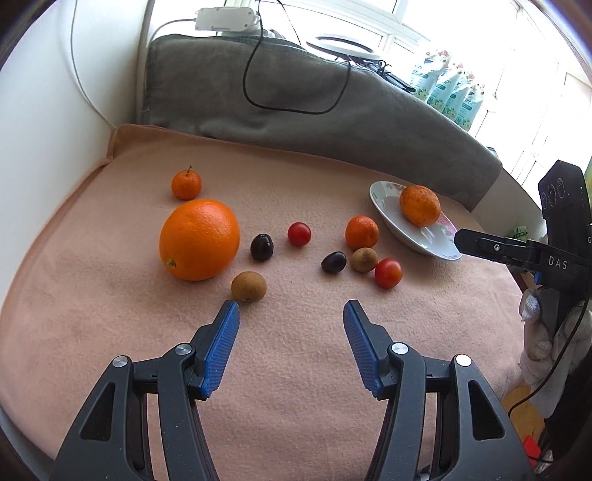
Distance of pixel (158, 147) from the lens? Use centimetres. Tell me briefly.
30cm, roughly.

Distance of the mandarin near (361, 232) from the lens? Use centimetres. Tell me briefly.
24cm, roughly.

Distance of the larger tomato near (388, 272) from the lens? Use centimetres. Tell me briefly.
22cm, roughly.

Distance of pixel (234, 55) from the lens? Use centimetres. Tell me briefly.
25cm, roughly.

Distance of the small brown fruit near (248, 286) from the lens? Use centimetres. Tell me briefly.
17cm, roughly.

